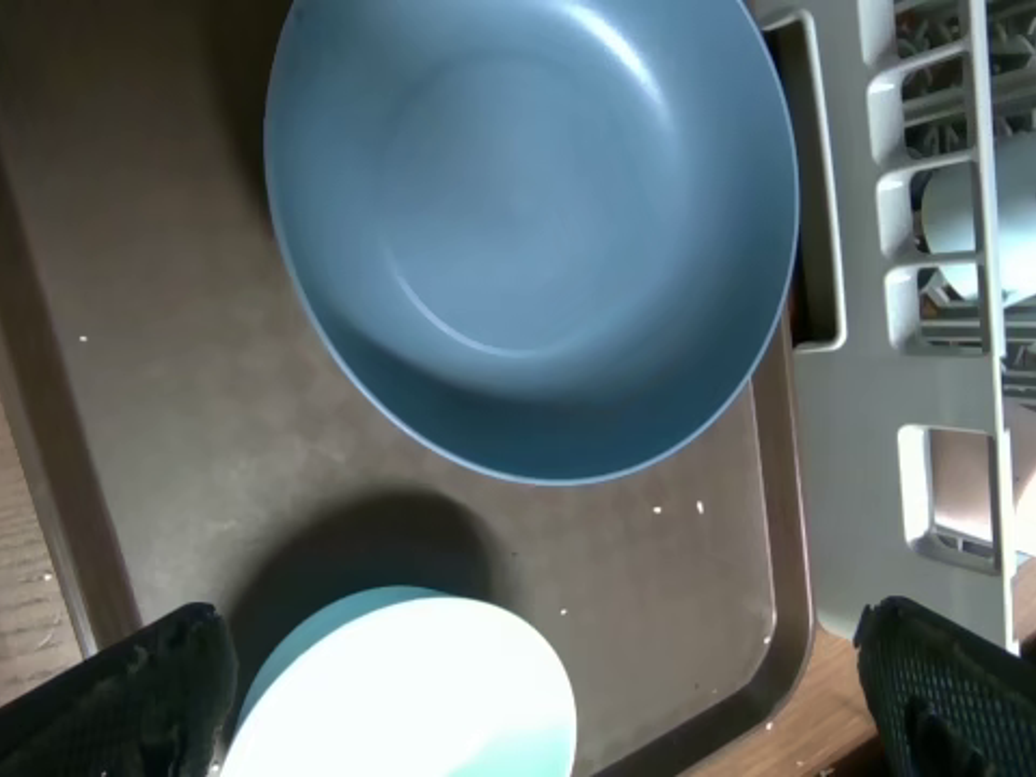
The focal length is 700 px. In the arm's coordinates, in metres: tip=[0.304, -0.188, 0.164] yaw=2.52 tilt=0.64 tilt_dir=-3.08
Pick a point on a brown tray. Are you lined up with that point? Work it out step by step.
Brown tray: pixel (225, 475)
Going straight down, the gripper lands at: (293, 456)
Error right in the image ≈ -0.021 m
Error up in the image ≈ -0.005 m
Image right, in the arm's axes = (cos(yaw), sin(yaw)) = (cos(2.52), sin(2.52)) = (-0.813, 0.582)
Image up, in the arm's axes = (-sin(yaw), cos(yaw)) = (-0.582, -0.813)
Move = error right · image right + error up · image up = -0.021 · (-0.813, 0.582) + (-0.005) · (-0.582, -0.813) = (0.020, -0.008) m
Goal = tip + move = (0.304, -0.188) + (0.020, -0.008) = (0.324, -0.196) m
Length of the move = √(0.020² + (-0.008)²) = 0.022 m
Lined up (within 0.02 m)? 0.022 ≥ 0.02, so no
